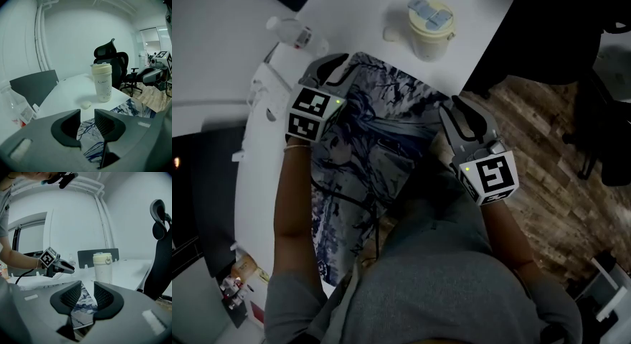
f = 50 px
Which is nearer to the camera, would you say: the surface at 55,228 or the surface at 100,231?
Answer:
The surface at 55,228.
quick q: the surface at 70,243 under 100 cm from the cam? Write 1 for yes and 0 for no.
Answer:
1
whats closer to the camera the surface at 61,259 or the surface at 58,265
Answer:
The surface at 58,265.
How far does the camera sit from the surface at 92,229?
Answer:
85.7 cm.
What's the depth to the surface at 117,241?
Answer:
93.6 cm.
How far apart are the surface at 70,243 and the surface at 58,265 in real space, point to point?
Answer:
55.3 cm.
